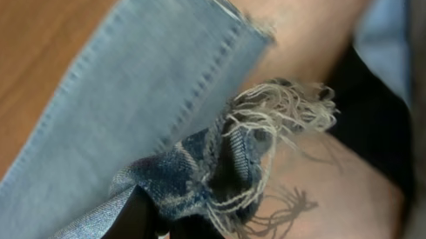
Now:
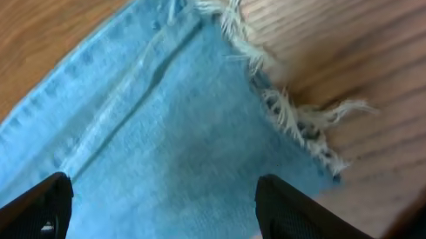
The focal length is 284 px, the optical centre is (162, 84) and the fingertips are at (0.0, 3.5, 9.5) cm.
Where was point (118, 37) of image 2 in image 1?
[136, 0]
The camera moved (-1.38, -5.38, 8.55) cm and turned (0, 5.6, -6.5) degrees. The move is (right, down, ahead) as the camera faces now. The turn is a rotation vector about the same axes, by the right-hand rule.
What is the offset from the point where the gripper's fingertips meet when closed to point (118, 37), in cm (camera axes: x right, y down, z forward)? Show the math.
Match in image 1: (136, 0)
Lens distortion: small
Without the rotation = (136, 0) rotated by (0, -5.6, 6.5) degrees = (118, -5)
Parallax in y = -5 − 37 = -42 px
Pixels from centre = -5 − 84 = -89 px
Depth = (focal length × move down − pixels from centre × move ahead) / parallax = (284 × (-5.38) − (-89) × 8.55) / (-42) = (-1527.92 − (-760.95)) / (-42) = -766.97 / (-42) = 18.3 cm
Right of the camera = (x − centre x) × depth / focal length = (118 − 162) × 18.3 / 284 = -2.8 cm
Down from the camera = (y − centre y) × depth / focal length = (37 − 84) × 18.3 / 284 = -3.0 cm
Offset = (right, down, depth) − fingertips = (-2.8, -3.0, 18.3) − (0.0, 3.5, 9.5) = (-2.8, -6.5, 8.8) cm
Would closing now pinch that exact spot? no
